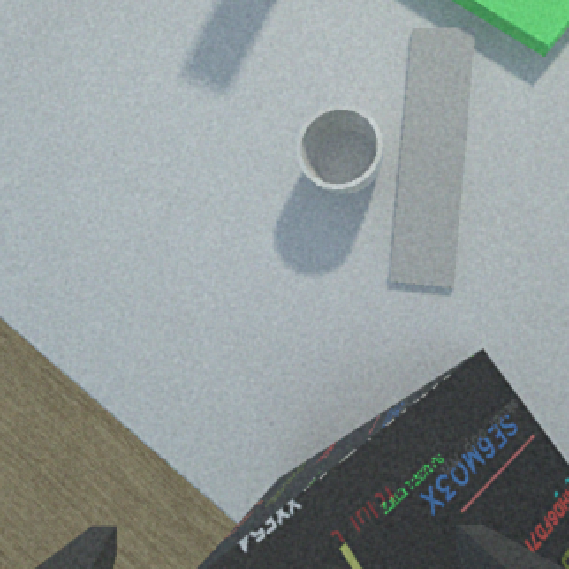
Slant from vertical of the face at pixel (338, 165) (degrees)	90 degrees
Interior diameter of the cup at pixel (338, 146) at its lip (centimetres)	4.0 centimetres
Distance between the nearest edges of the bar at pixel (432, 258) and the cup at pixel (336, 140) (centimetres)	1.0 centimetres
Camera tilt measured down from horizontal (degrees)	77 degrees
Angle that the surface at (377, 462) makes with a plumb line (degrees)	40 degrees
